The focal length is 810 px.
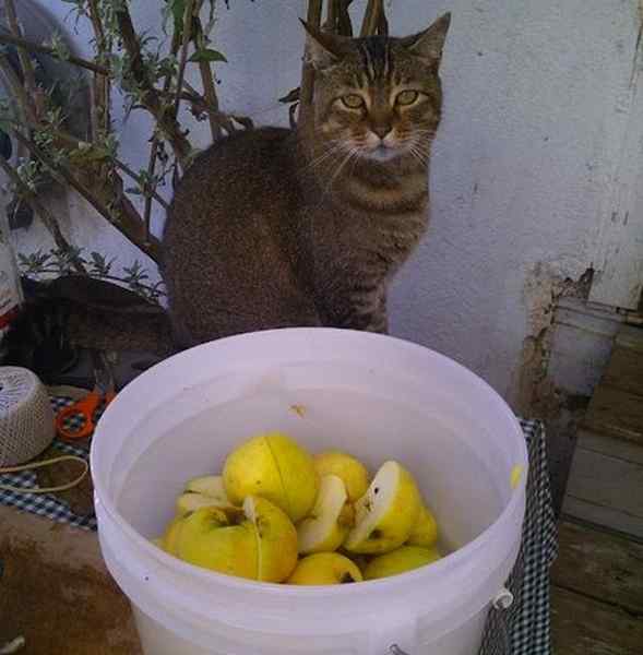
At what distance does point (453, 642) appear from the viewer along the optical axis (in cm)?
50

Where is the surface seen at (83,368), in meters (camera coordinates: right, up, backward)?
(-0.28, -0.05, -0.97)

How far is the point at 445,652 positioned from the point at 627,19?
766 millimetres

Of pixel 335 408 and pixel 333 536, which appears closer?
pixel 333 536

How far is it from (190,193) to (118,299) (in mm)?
193

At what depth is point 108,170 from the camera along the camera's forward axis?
3.51 ft

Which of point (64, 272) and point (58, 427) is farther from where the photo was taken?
point (64, 272)

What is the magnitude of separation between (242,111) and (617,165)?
1.83 ft

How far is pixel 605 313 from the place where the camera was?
1.15 m

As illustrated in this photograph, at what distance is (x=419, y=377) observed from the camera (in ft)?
2.14

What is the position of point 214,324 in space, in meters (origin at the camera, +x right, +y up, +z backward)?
(-0.14, 0.00, -1.04)

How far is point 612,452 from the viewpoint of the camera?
102cm

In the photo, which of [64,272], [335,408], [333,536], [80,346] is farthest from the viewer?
[64,272]

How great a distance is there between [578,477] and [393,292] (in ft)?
1.30

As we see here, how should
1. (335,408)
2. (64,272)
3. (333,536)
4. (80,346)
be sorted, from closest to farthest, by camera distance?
(333,536) → (335,408) → (80,346) → (64,272)

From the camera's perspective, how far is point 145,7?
1243 mm

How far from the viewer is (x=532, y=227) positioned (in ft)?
3.73

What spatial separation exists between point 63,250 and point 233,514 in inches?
28.6

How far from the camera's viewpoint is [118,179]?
112cm

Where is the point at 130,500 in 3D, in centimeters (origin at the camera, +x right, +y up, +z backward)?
(-14, -13, -60)

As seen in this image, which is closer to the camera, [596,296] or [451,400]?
[451,400]

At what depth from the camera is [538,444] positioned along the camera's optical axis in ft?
2.68

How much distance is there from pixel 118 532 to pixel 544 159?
2.66ft
